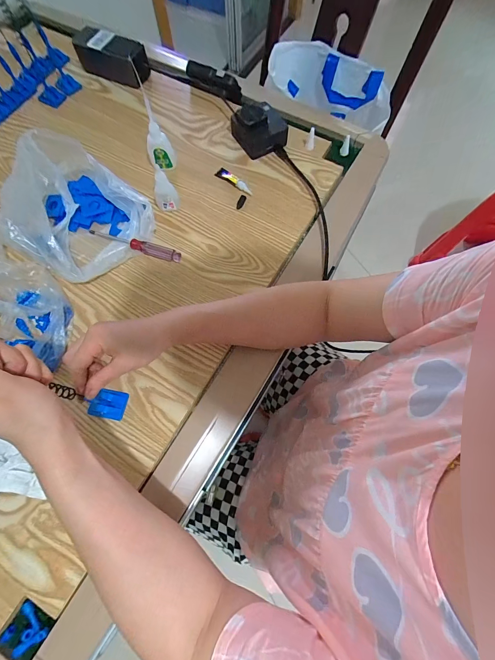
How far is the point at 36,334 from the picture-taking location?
42.5cm

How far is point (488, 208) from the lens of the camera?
1.049m

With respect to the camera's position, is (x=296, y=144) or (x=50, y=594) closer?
(x=50, y=594)

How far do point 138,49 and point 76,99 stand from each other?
14.9 centimetres

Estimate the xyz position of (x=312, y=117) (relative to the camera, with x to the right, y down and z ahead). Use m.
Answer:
(0.121, -0.394, 0.581)

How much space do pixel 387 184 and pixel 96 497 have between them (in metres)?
1.764

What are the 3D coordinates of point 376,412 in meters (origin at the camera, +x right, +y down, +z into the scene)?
(0.122, 0.079, 0.286)

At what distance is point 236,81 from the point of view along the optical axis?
0.573 m

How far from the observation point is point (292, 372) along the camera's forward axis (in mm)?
612

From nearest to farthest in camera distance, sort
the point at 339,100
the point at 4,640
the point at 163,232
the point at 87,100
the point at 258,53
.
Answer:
the point at 4,640 < the point at 163,232 < the point at 87,100 < the point at 339,100 < the point at 258,53

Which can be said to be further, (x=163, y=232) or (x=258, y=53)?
(x=258, y=53)

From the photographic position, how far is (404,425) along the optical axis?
0.251m

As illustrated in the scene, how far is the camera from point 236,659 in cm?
20.4

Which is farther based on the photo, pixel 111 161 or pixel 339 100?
pixel 339 100

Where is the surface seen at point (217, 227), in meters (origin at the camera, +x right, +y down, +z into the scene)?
(-0.047, -0.162, 0.488)

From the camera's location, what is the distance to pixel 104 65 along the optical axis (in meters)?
0.595

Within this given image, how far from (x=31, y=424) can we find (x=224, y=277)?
30.3cm

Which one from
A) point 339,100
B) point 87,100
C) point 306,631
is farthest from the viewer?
point 339,100

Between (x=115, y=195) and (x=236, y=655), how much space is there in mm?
545

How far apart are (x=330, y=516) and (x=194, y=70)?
28.92 inches

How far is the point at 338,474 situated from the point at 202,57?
2691 mm

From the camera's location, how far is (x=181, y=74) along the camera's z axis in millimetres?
609

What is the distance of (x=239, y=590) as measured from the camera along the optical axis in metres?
0.274
